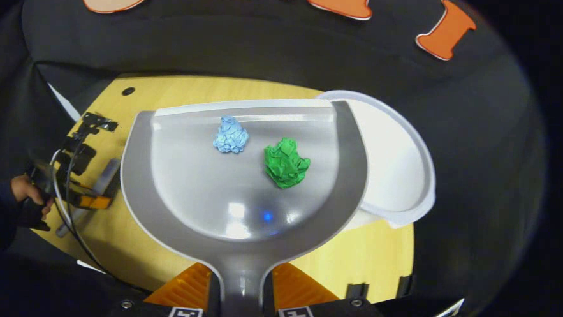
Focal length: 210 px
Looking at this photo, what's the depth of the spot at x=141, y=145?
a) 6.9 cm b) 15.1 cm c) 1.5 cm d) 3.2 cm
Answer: b
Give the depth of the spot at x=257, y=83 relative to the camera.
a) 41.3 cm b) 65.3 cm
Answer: b
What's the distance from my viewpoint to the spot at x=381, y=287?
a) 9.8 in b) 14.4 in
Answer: b
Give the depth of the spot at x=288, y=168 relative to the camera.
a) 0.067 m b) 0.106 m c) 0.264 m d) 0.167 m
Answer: d
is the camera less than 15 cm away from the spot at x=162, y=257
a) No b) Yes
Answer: a
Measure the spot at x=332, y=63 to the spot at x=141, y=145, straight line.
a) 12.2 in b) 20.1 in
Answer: b
